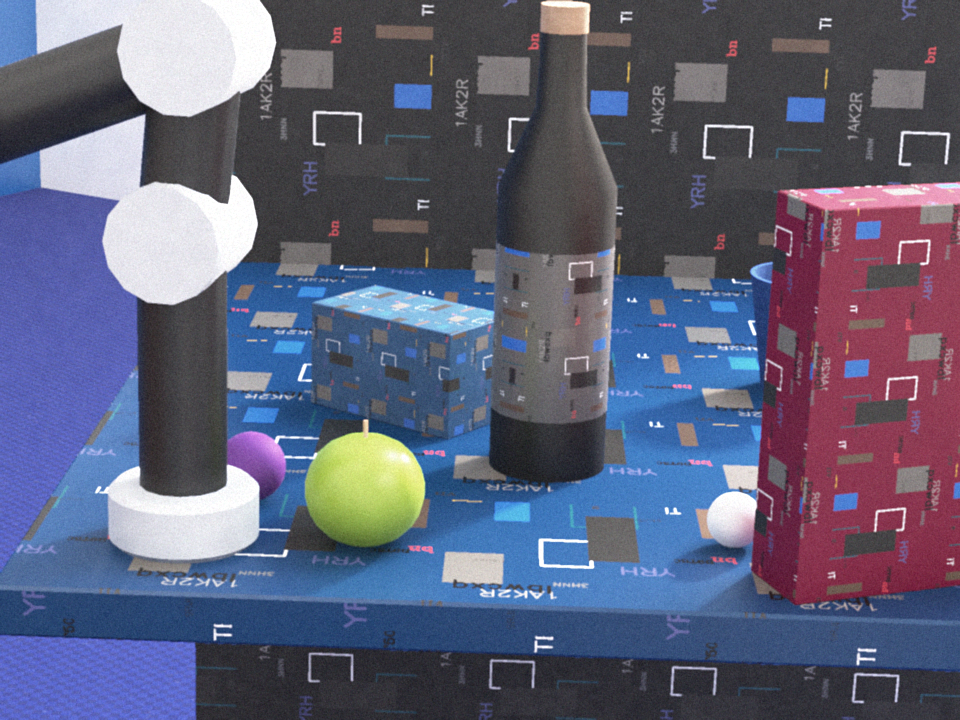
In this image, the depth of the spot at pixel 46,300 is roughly 15 feet.
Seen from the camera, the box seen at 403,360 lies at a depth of 5 feet.
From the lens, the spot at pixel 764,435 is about 4 feet away.
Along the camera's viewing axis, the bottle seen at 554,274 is 4 feet out.
